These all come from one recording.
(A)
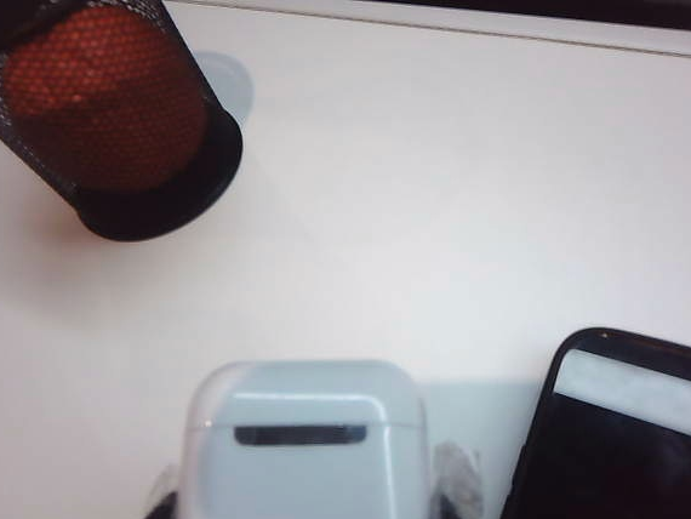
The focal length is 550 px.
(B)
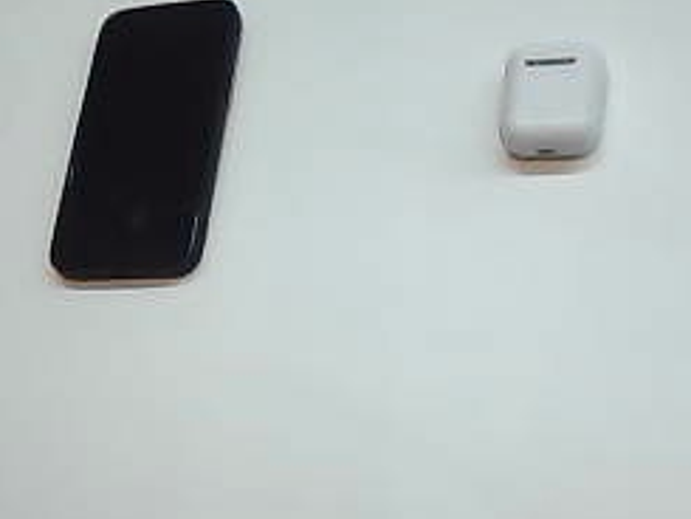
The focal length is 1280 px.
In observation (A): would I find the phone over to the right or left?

right

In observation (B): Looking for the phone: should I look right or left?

left

